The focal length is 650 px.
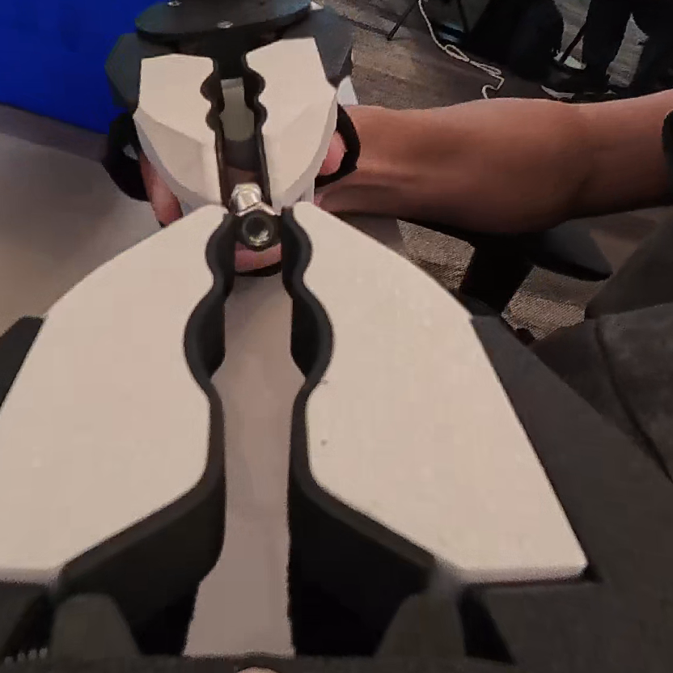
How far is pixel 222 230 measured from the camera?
4.46 inches

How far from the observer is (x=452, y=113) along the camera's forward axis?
44.0 cm

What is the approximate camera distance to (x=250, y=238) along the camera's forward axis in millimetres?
149

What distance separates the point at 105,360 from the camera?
0.278ft

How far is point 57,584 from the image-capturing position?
6.2 centimetres

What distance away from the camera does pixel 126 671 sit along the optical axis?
2.10 inches

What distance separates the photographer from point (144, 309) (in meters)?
0.094

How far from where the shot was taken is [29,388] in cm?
8.0

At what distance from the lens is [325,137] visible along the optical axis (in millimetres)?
193

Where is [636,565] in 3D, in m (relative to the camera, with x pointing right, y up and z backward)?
(0.028, -0.021, -0.070)
